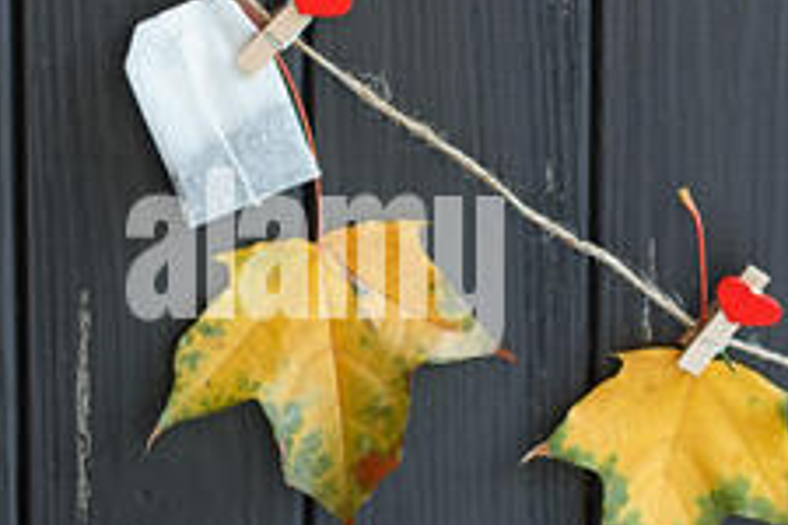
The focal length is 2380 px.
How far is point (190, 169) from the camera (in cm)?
70.6
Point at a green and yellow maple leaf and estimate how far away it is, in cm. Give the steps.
Location: (327, 351)
Endpoints: (155, 435), (443, 274)
Apparent size = sqrt((443 - 155)**2 + (435 - 274)**2) = 330 px
Actual size ~ 9.8 cm
Depth = focal length * actual size / apparent size = 2380 * 9.8 / 330 = 70.7 cm
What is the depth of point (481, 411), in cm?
72.4
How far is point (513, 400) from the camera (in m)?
0.72
